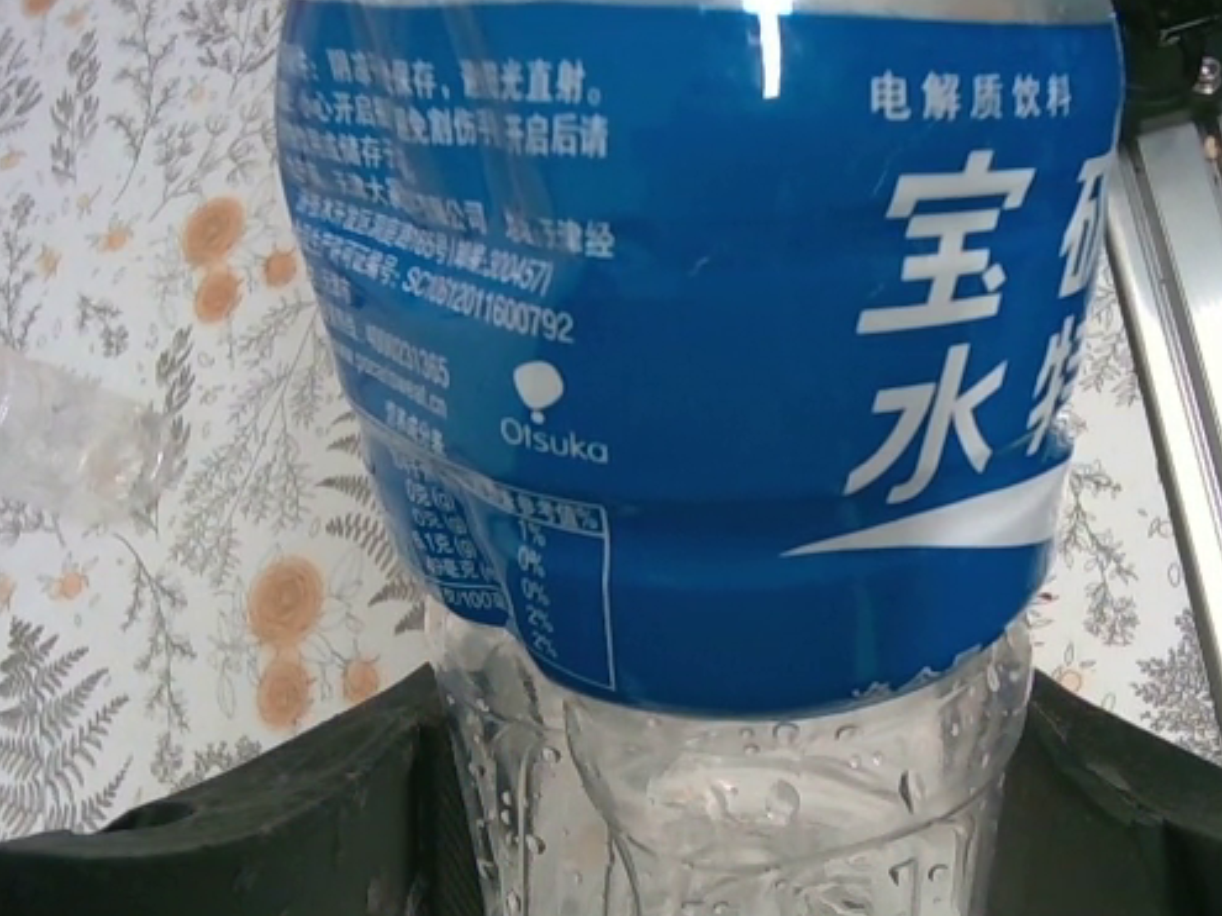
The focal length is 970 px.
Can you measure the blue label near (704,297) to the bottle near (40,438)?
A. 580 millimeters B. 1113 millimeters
A. 580 millimeters
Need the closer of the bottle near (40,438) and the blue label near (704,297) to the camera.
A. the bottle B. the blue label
B. the blue label
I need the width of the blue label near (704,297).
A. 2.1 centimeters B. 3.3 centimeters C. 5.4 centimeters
C. 5.4 centimeters
